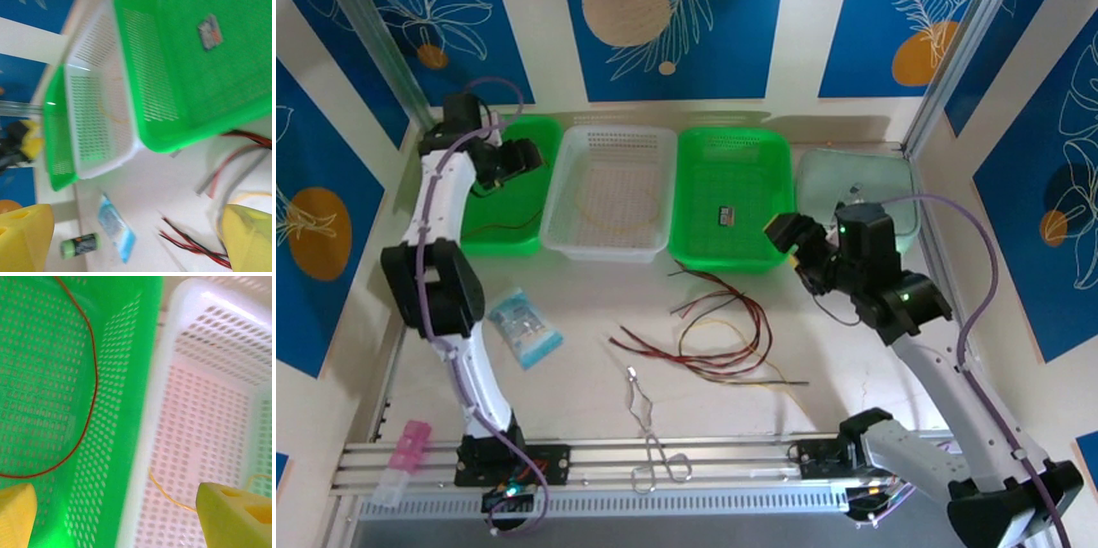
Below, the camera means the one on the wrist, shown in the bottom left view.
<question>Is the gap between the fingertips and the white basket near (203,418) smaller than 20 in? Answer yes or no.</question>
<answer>Yes.</answer>
